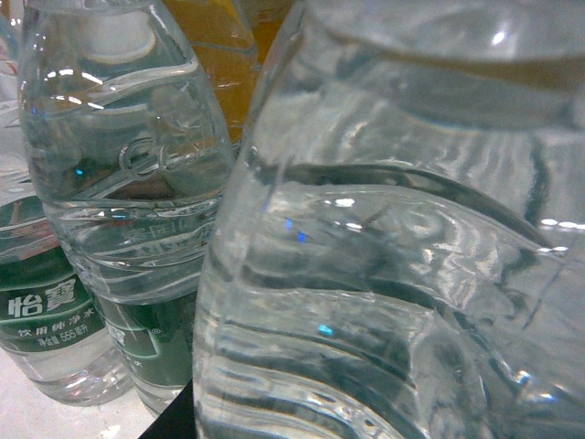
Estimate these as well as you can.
The distance between the lens and the point at [152, 233] is eleven centimetres.
Relative to the camera, the point at [154, 184] sits at a depth of ten centimetres.
A string stretched from the point at [152, 233] to the point at [115, 83] would measure four centimetres.
The distance from the point at [116, 20] to the point at [79, 120] is three centimetres.
